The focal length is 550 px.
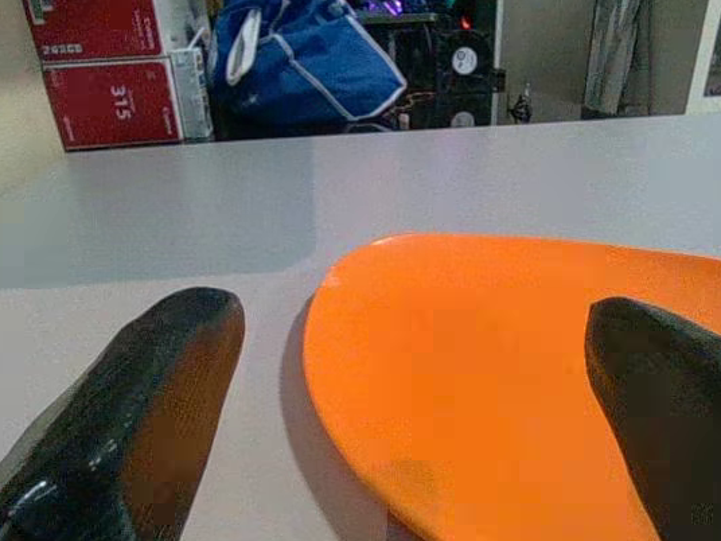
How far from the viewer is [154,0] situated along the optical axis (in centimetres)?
67.9

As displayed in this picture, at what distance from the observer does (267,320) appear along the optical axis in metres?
0.276

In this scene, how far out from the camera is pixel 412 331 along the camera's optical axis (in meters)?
0.253

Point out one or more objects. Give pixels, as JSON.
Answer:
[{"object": "plate", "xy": [503, 374]}]

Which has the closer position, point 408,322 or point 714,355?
point 714,355

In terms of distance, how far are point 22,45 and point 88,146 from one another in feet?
0.439

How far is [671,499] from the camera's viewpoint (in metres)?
0.077

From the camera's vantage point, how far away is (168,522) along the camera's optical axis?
72 mm

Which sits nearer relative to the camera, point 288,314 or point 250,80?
point 288,314

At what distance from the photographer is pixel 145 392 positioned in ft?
0.217

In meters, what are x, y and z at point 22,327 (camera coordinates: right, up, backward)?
(-0.175, -0.030, -0.288)

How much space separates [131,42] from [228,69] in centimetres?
12.0

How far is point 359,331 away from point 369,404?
5.0 centimetres

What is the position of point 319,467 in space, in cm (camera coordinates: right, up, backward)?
(-1.4, -6.6, -18.5)

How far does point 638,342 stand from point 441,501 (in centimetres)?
9.5

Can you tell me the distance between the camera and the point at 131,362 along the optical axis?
71 mm

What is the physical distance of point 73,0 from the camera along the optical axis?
2.190ft

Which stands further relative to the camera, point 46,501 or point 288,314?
point 288,314
